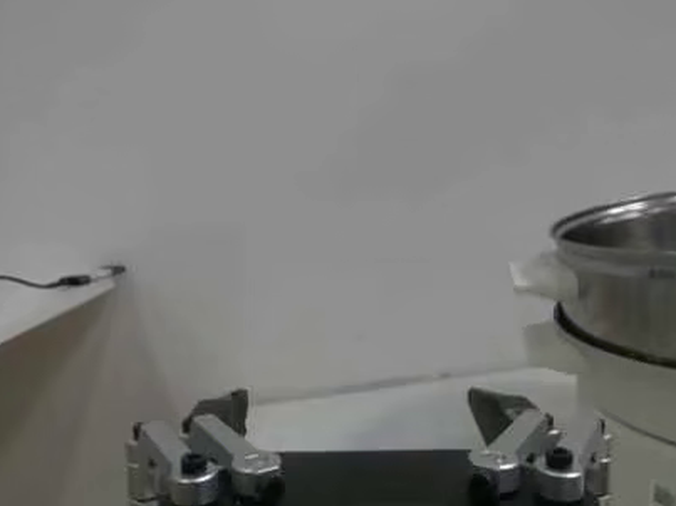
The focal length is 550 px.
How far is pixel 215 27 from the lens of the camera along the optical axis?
0.690 m

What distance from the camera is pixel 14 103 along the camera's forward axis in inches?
28.45

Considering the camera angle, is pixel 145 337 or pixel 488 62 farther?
pixel 145 337

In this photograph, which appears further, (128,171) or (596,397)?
(128,171)

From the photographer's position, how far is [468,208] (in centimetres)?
70.1

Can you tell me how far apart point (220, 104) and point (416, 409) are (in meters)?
0.450

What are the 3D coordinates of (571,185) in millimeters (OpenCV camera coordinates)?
(289, -84, 687)

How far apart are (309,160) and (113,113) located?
0.866ft

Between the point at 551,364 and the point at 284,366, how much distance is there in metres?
0.406

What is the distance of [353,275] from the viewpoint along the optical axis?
0.724m

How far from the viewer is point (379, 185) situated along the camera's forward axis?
2.309ft

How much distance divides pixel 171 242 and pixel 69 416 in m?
0.306

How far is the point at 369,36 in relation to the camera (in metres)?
0.678

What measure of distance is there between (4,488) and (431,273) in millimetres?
715

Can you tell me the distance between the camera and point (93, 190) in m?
0.732

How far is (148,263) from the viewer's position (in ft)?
2.433

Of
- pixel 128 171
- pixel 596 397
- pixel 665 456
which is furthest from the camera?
pixel 128 171

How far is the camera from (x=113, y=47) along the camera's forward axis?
27.68 inches

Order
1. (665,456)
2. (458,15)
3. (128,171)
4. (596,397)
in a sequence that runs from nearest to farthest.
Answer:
(665,456), (596,397), (458,15), (128,171)

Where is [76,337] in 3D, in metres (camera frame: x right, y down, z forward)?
(-0.369, 0.119, 0.765)

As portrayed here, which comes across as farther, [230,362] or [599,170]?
[230,362]

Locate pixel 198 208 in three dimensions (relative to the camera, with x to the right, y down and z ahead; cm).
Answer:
(-18.3, -5.8, 72.5)

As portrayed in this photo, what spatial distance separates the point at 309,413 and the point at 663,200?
0.460m
